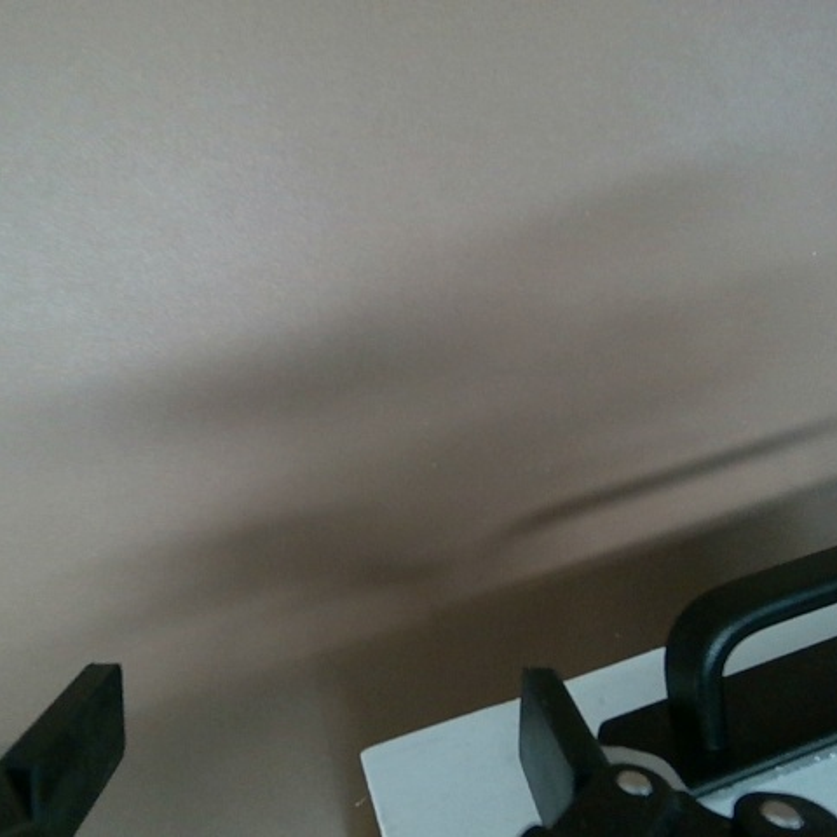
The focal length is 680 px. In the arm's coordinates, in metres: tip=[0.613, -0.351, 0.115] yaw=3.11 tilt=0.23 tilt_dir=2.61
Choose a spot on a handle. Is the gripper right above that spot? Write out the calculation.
Handle: at (782, 611)
Going straight down, the gripper lands at: (282, 524)
Error right in the image: about 0.099 m
Error up in the image: about 0.022 m, ignoring height (the point only appears below the landing spot because of the viewpoint)
Image right, in the arm's axes = (cos(yaw), sin(yaw)) = (cos(3.11), sin(3.11)) = (-1.000, 0.032)
Image up, in the arm's axes = (-sin(yaw), cos(yaw)) = (-0.032, -1.000)
Move = error right * image right + error up * image up = 0.099 * (-1.000, 0.032) + 0.022 * (-0.032, -1.000) = (-0.100, -0.019) m
New position = tip + move = (0.613, -0.351) + (-0.100, -0.019) = (0.513, -0.370) m
Distance to move = sqrt((-0.100)^2 + (-0.019)^2) = 0.102 m
Lined up (within 0.02 m)? 0.102 >= 0.02, so no
